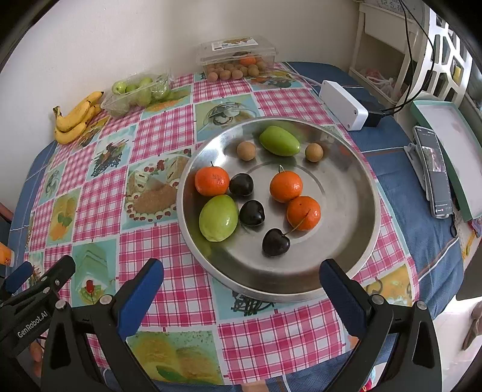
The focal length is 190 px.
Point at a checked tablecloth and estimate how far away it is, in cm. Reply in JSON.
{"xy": [169, 132], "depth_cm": 29.0}
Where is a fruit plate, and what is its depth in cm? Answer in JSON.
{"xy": [346, 241], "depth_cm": 18.0}
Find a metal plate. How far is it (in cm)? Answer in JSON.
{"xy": [355, 193], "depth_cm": 19.7}
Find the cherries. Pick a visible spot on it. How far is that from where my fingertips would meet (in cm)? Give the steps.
Where the fingertips would meet: pixel (241, 258), depth ≈ 12.9 cm
Cherries: pixel (276, 242), depth ≈ 17.4 cm
Forward = object depth - fingertip depth = 17.4 - 12.9 = 4.5 cm
Right of the fingertips ≈ 3.3 cm
Down from the fingertips ≈ -0.2 cm
Straight-line distance = sqrt(forward^2 + right^2 + down^2) = sqrt(4.5^2 + 3.3^2 + (-0.2)^2) = 5.6 cm
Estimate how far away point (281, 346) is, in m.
0.14
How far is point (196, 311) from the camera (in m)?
0.17
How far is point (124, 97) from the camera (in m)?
0.30
